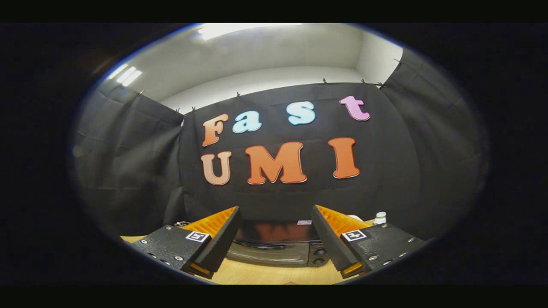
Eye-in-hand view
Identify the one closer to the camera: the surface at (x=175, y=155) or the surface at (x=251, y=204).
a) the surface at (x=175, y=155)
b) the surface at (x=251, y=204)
b
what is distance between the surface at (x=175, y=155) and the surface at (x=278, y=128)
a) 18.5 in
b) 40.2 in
b
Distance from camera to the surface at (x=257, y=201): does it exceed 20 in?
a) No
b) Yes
b
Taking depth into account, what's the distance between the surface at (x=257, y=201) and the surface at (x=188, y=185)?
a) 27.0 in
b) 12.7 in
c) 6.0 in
a
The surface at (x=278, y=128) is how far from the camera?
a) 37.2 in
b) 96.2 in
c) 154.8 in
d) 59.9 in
a
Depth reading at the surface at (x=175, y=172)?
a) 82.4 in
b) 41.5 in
b
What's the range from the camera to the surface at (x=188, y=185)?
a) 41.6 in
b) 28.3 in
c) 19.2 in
a
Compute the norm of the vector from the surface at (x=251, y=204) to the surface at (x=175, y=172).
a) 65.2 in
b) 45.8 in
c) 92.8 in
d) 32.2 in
d
